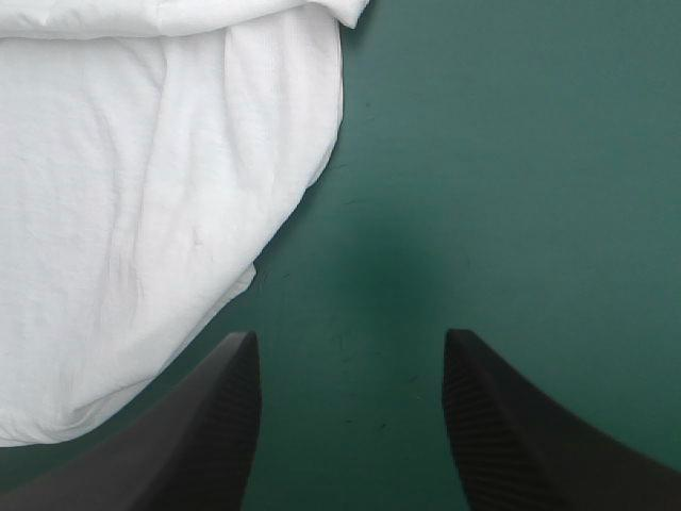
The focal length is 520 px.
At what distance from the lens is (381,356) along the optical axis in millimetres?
295

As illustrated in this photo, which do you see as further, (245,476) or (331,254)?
(331,254)

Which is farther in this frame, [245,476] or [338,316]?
[338,316]

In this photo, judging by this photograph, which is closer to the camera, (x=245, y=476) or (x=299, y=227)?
(x=245, y=476)

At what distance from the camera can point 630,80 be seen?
284 millimetres

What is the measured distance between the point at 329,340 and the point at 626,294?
0.536 feet

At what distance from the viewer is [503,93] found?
28.9 cm

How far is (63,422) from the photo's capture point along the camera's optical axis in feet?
0.987

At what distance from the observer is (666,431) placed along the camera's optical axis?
0.934 feet

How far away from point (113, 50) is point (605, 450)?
0.312 m

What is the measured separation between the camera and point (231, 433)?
0.323 ft

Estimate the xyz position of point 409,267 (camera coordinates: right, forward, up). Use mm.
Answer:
(39, 294, -21)

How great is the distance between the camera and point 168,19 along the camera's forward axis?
0.297 metres

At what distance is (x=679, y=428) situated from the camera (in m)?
0.284

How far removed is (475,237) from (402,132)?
71 millimetres

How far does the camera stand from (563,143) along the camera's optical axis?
287mm

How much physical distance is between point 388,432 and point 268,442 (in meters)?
0.068

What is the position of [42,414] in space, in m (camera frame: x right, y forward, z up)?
(-0.169, 0.302, -0.105)

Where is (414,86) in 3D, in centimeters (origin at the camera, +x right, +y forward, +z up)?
(4.2, 29.2, 8.0)

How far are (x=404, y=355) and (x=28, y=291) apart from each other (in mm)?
218

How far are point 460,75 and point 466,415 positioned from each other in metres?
0.228
